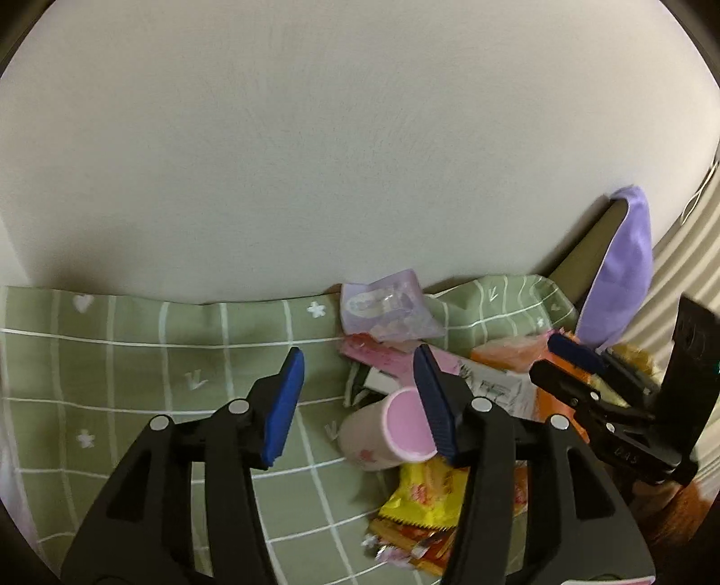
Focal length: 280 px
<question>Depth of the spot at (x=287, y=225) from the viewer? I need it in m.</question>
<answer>Looks like 0.155 m.</answer>
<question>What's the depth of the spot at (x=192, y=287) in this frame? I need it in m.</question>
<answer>Roughly 0.167 m.</answer>
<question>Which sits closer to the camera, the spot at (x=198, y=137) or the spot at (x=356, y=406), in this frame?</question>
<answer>the spot at (x=198, y=137)</answer>
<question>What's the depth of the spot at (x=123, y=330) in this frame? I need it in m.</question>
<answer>Estimated at 0.136 m.</answer>
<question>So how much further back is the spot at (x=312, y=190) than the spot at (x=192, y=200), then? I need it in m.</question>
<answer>Depth difference is 0.023 m.</answer>
